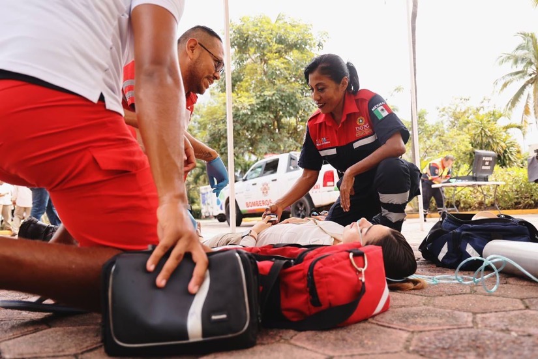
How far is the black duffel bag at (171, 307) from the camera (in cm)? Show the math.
Edge pixels: (102, 302), (258, 302)
Actual span ~ 36.4 cm
Span in the image = 258 - 102 = 156 px
Focal length ~ 430 px
Distance from the camera = focal length * actual span / span in the image = 430 * 36.4 / 156 = 100.3 cm
